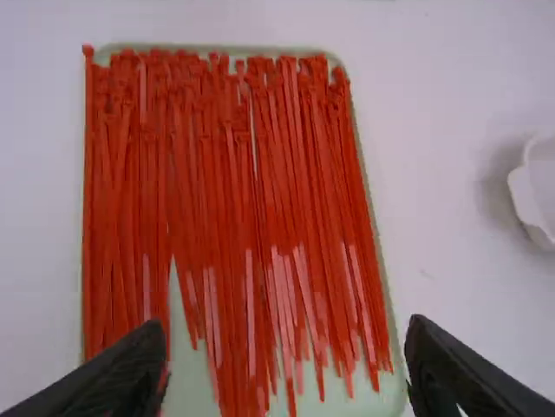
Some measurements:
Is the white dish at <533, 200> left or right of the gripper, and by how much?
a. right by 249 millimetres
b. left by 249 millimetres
a. right by 249 millimetres

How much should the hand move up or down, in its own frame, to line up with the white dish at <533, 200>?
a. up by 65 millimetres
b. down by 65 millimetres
b. down by 65 millimetres

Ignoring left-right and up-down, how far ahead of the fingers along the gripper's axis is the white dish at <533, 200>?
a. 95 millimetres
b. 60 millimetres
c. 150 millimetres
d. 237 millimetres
d. 237 millimetres

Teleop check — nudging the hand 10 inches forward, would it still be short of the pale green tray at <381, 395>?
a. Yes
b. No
b. No

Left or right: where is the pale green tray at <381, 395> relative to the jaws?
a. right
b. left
a. right

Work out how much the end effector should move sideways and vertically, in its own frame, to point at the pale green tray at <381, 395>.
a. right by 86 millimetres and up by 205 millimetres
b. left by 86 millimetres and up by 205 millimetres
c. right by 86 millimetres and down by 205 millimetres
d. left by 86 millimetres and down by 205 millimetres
c. right by 86 millimetres and down by 205 millimetres

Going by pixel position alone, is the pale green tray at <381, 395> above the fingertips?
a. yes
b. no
b. no

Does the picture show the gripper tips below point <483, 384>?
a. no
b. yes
a. no

